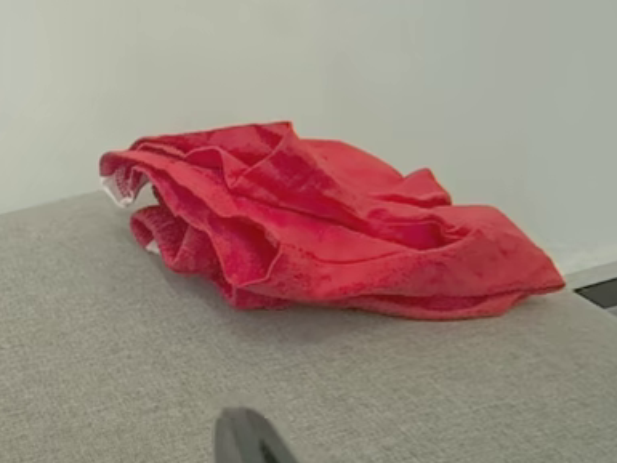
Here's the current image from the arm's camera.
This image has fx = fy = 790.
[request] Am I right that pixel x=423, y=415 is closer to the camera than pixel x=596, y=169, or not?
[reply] yes
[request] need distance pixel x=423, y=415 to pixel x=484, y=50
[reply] Approximately 0.608 m.
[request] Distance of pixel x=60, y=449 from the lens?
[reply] 0.249 m or so.
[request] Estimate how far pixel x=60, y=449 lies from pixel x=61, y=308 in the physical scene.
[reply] About 0.099 m, straight-line.
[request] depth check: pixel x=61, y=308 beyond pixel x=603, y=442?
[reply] yes
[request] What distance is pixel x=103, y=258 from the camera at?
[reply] Looks like 0.388 m.
